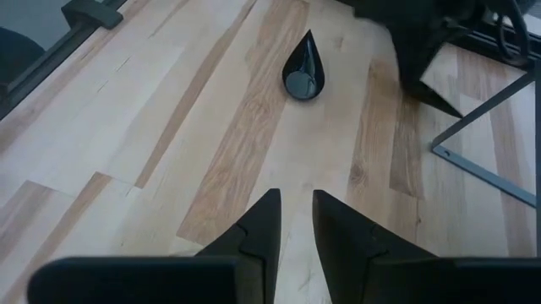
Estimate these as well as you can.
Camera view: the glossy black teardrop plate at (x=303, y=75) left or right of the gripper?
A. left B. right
B
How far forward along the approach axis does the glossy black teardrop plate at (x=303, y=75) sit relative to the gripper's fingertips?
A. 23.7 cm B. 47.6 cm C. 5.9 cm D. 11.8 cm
A
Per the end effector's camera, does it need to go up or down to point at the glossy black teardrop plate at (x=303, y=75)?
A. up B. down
A
